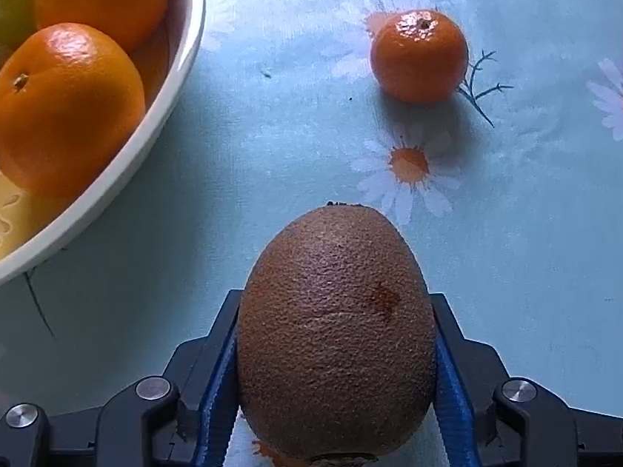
- I'd like to know the width of the brown kiwi at (334,314). Use cm.
= 4.4
- What depth does the camera see the flowered quilt at (564,197) at? Use cm.
= 16.3
- How far off is the flowered quilt at (564,197) from the brown kiwi at (334,314)? Use cm.
= 11.6
- Give me the depth of the brown kiwi at (334,314). Use cm.
= 9.2
